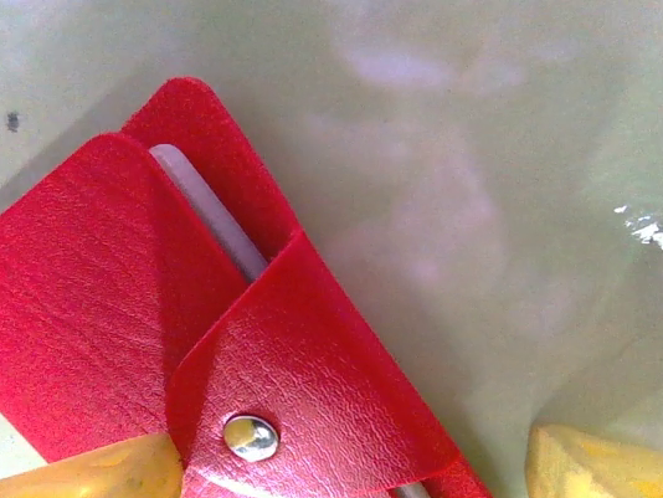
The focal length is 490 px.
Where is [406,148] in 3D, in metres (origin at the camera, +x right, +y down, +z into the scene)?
(0.012, -0.016, 0.077)

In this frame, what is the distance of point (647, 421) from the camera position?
84 mm

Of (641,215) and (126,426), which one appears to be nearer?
(641,215)

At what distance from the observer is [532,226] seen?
77 millimetres

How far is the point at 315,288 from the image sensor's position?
0.241ft

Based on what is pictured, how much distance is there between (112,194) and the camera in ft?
0.249

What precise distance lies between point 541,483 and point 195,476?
6.5cm

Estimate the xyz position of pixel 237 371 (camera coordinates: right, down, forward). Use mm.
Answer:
(-16, 20, 80)

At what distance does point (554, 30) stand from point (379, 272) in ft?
0.148

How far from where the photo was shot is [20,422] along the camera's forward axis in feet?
0.327

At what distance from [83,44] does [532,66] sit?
0.072m

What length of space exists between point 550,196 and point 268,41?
1.97 inches

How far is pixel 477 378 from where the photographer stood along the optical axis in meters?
0.088

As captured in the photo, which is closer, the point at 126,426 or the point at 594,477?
the point at 594,477

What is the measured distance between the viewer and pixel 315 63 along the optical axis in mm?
76

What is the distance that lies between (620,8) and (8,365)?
12.0cm

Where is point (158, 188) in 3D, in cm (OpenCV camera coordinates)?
(-2.6, -0.9, 7.4)

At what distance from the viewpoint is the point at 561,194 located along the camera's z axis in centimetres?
7.4

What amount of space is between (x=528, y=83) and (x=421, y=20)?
18 mm

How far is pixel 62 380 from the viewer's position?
9.3 cm
